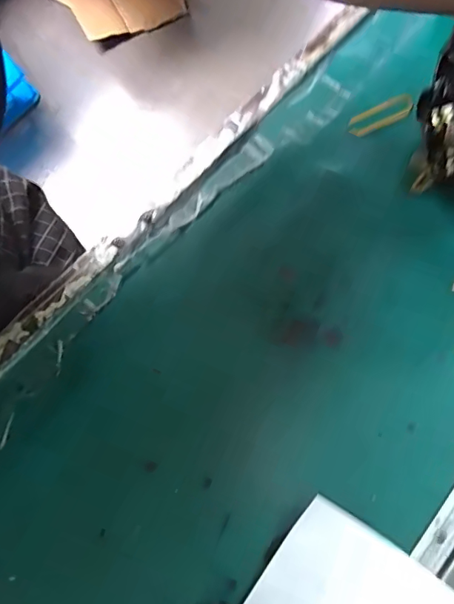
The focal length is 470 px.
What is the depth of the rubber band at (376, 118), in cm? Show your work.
Edge pixels: (348, 132), (413, 100)
Physical span: about 5.6 cm
Apparent span = sqrt((413 - 348)^2 + (132 - 100)^2) = 72 px
Distance = focal length * physical span / apparent span = 470 * 5.6 / 72 = 36.6 cm
